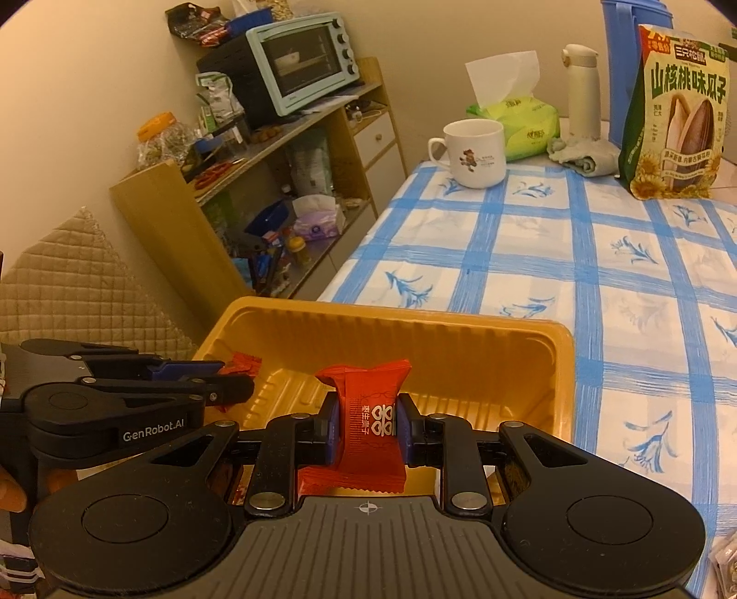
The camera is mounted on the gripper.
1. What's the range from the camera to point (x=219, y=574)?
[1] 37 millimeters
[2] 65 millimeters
1
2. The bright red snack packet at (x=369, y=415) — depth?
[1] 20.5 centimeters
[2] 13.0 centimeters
2
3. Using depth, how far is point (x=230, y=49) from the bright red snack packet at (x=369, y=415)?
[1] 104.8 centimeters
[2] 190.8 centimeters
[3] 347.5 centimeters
1
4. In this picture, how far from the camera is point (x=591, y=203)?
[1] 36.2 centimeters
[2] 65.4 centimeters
1
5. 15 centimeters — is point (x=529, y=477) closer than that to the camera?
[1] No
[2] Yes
2
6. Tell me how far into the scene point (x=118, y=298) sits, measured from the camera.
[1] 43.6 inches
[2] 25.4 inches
2
